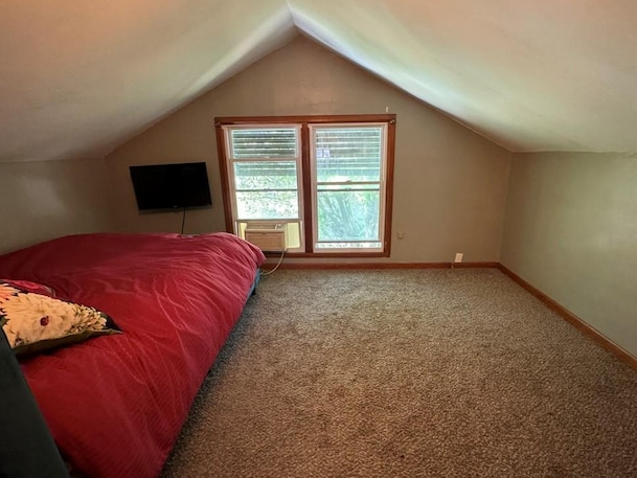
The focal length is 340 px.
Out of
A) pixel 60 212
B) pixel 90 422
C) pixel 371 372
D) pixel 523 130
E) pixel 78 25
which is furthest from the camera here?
pixel 60 212

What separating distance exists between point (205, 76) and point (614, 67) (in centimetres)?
281

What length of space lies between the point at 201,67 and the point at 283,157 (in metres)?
1.21

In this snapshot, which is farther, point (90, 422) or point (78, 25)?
point (78, 25)

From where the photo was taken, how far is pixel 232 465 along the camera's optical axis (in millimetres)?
1489

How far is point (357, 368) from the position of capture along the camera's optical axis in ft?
6.90

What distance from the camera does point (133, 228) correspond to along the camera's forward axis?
12.9 ft

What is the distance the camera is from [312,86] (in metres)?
3.42

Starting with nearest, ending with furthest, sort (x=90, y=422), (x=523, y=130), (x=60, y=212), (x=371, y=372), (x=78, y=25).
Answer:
(x=90, y=422), (x=78, y=25), (x=371, y=372), (x=523, y=130), (x=60, y=212)

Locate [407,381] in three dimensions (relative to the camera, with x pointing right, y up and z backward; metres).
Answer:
(0.53, -0.84, -1.99)

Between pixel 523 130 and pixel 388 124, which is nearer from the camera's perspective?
pixel 523 130

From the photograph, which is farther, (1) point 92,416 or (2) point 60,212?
(2) point 60,212

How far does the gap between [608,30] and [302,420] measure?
1970mm

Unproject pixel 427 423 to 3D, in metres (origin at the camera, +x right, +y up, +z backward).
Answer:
(0.54, -0.92, -1.68)

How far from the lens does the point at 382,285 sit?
134 inches

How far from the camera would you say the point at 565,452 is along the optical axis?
1492mm

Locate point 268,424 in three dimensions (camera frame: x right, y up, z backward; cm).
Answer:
(-25, -93, -171)

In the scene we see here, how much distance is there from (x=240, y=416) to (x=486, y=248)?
3.15m

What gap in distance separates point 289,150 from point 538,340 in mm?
2827

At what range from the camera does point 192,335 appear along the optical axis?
5.52 ft

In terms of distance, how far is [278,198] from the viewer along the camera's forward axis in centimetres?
382

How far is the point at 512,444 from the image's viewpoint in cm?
154

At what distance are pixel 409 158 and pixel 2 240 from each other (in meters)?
3.57
